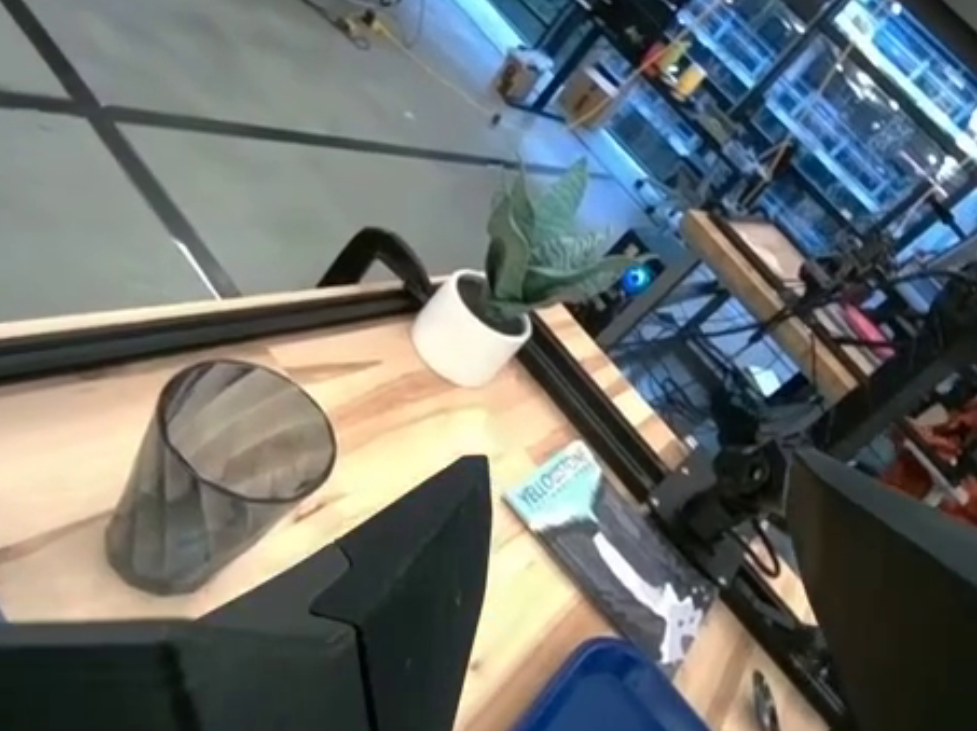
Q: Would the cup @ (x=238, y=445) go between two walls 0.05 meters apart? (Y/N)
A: N
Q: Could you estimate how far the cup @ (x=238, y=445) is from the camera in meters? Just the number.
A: 0.391
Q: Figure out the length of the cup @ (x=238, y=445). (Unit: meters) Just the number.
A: 0.130
